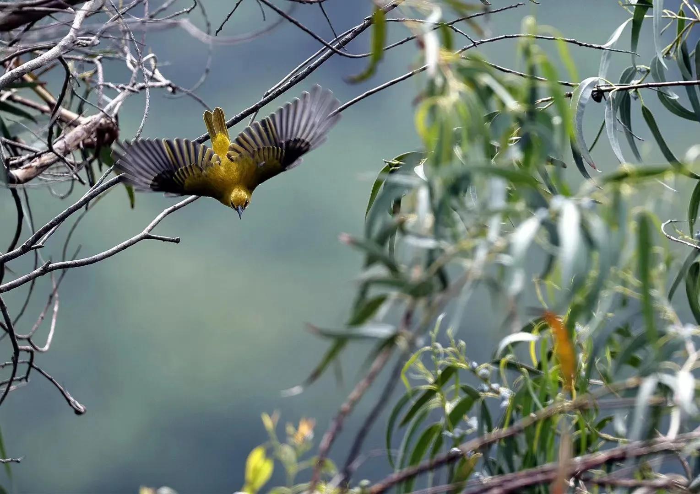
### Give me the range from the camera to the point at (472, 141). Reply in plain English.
Around 1.0 m.

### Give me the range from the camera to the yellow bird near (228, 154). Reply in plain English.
Around 1.8 m.

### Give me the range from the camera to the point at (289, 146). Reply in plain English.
Around 1.7 m.

